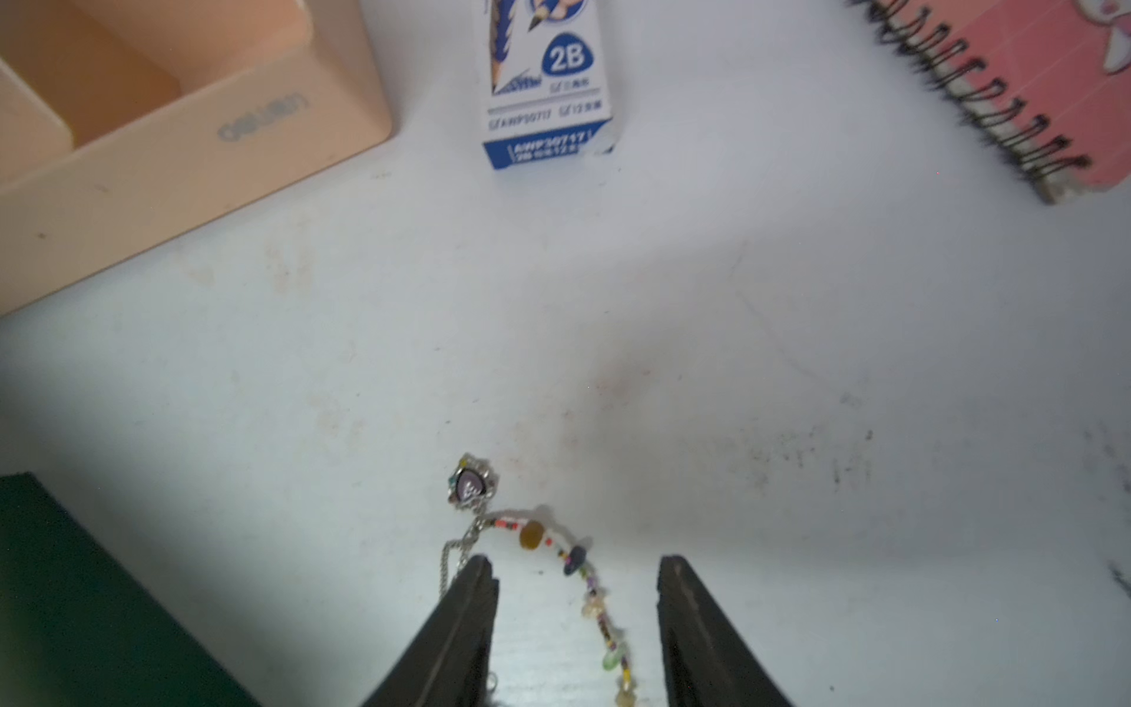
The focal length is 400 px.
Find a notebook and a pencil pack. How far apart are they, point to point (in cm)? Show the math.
Notebook: pixel (1031, 62), depth ≈ 12.7 cm
Pencil pack: pixel (539, 57), depth ≈ 13.9 cm
Difference in the image plane ≈ 16.0 cm
Depth difference = 13.9 - 12.7 = 1.2 cm
Total distance = √(difference in the image plane² + depth difference²) = √(16.0² + 1.2²) = 16.0 cm
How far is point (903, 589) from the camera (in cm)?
12.0
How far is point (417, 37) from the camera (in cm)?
16.2
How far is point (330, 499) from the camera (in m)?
0.141
